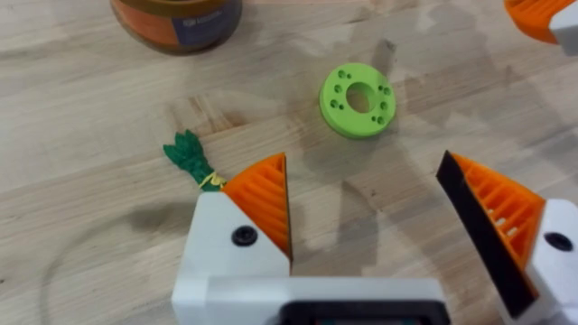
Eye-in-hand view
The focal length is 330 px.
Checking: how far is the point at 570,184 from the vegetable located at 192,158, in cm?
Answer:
About 48.3 centimeters.
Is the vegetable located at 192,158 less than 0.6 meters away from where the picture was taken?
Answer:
Yep.
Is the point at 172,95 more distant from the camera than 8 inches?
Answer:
Yep.
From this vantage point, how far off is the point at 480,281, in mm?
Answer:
About 377 millimeters.
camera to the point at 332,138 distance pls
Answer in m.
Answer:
About 0.379 meters.
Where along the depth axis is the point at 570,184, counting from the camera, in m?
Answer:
About 0.436 meters.
